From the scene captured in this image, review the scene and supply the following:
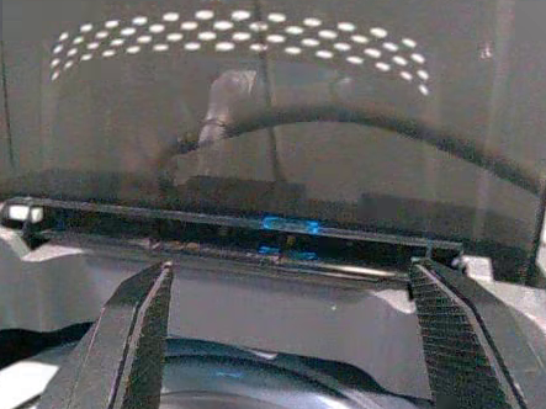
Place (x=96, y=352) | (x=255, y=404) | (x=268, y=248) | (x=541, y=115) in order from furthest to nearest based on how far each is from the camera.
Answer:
(x=255, y=404) > (x=268, y=248) > (x=541, y=115) > (x=96, y=352)

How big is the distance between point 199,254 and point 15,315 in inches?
6.39

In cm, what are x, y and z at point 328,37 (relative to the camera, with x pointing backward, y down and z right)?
(-32.3, -10.8, 3.5)

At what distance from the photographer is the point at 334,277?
349mm

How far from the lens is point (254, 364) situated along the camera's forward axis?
45.6cm

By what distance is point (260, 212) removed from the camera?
370 millimetres

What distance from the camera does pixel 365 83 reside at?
32.8 cm

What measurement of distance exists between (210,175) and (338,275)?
0.388 ft

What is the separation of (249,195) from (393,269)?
0.376ft

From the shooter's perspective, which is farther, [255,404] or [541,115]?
[255,404]

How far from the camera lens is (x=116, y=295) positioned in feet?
0.306

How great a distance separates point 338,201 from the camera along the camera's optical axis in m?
0.355

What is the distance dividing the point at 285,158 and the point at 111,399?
0.962 feet

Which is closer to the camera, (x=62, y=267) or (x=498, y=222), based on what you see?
(x=498, y=222)

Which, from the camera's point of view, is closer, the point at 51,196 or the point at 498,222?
the point at 498,222

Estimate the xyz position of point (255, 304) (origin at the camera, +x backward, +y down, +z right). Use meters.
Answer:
(-0.367, 0.074, -0.013)

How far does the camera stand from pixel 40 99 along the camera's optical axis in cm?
37.2

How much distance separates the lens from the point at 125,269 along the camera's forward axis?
37.9cm

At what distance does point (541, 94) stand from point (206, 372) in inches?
13.78

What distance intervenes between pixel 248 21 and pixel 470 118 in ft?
0.510

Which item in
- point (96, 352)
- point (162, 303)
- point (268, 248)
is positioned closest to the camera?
point (96, 352)

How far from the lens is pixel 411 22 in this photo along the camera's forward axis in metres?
0.309

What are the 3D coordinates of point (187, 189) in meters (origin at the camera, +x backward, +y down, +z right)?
(-0.375, -0.012, -0.065)
